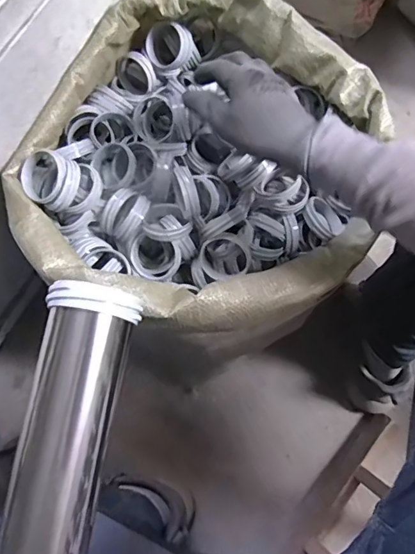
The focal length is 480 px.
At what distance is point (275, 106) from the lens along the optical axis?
43.1 cm

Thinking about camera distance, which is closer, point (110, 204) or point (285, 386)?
point (110, 204)

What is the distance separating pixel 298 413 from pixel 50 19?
0.69 m

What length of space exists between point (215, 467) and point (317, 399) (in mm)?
204

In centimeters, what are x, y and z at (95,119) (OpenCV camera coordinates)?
(-14.2, -20.1, 60.1)

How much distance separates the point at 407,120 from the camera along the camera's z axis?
974 mm

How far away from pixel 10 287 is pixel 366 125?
566 mm

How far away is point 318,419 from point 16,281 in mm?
543

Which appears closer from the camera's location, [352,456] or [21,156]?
[21,156]

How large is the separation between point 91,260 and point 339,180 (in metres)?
0.31

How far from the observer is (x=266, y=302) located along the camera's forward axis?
0.50 meters

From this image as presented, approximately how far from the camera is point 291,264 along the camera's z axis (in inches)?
21.02

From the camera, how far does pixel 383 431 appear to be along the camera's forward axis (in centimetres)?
78.5

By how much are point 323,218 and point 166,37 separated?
1.057ft

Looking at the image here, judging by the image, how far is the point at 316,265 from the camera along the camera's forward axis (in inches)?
21.07

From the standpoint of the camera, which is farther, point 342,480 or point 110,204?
point 342,480

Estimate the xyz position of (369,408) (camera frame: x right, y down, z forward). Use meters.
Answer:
(0.270, 0.216, 0.799)

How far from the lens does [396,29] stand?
3.312ft

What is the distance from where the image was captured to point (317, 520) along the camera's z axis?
777 millimetres

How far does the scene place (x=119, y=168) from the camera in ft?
1.94

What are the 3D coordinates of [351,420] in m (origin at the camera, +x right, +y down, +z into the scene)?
(0.243, 0.239, 0.810)
